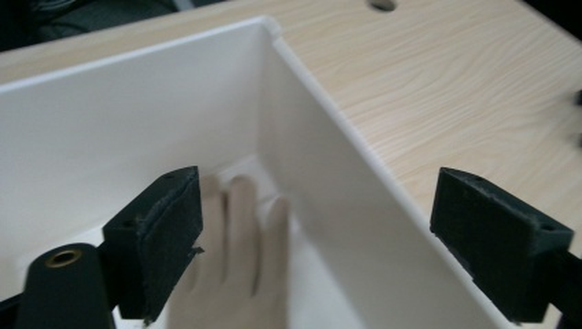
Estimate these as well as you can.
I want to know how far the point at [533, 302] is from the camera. Somewhere near 2.6 in.
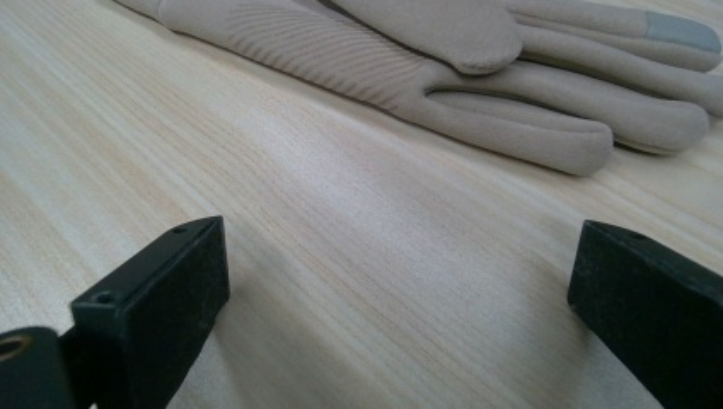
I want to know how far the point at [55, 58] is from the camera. Somewhere near 5.6 in.
